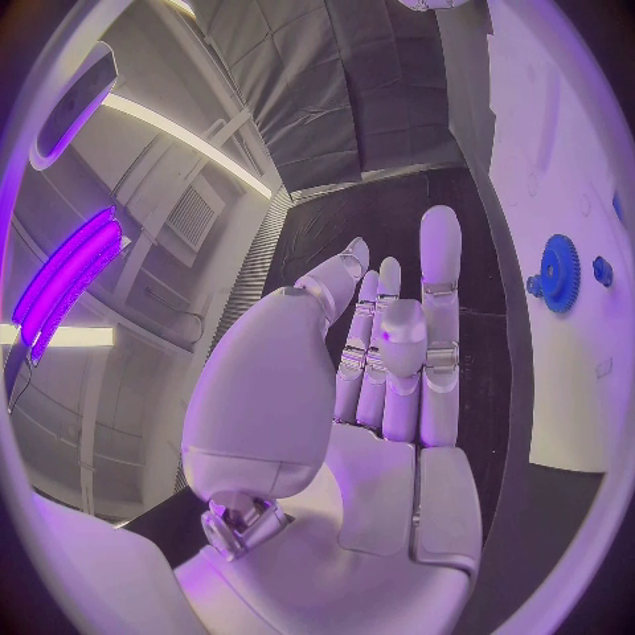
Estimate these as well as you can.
The estimated depth of point 184,298 from the camera is 5 feet.
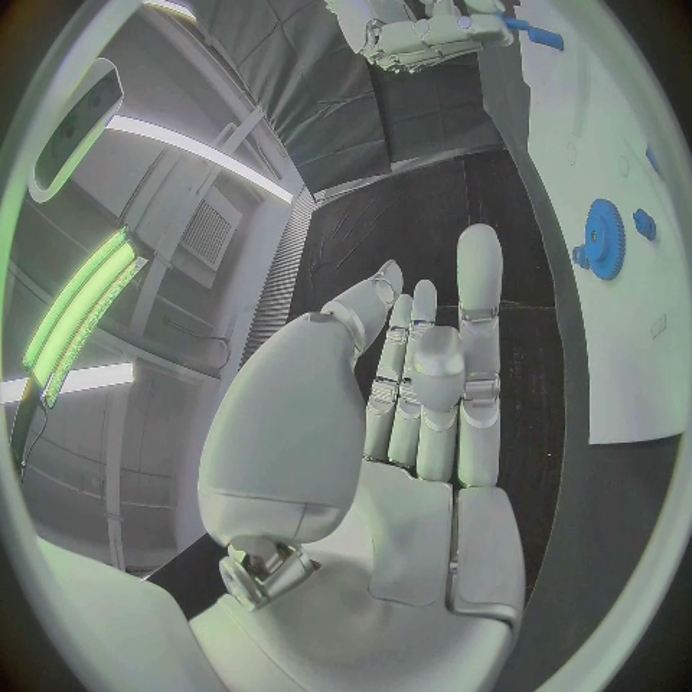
The estimated depth of point 440,203 from the camera is 3 feet.
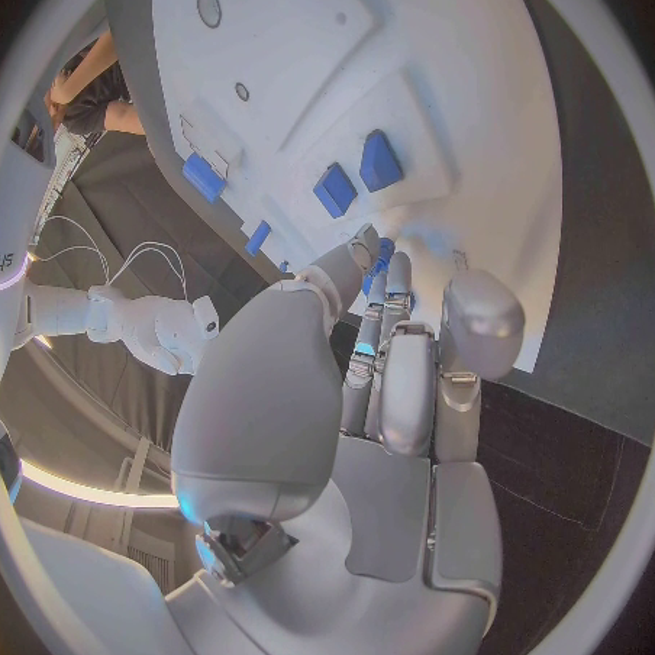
The estimated depth of point 212,291 from the camera is 4 feet.
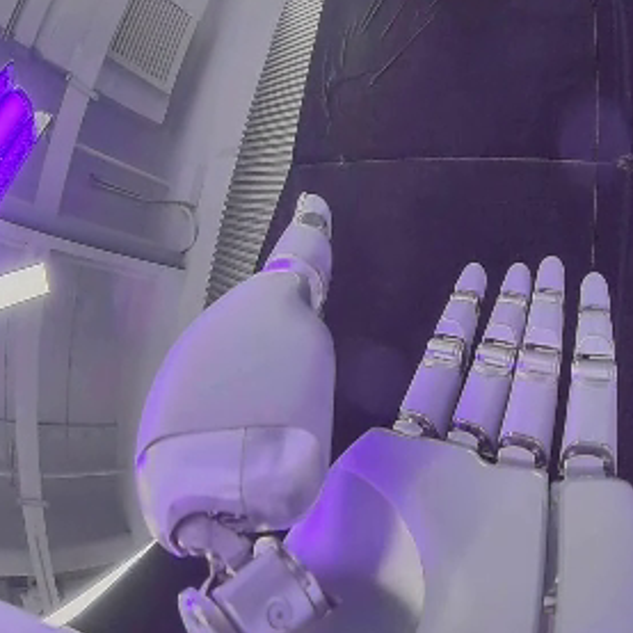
The estimated depth of point 195,76 from the camera is 5 feet.
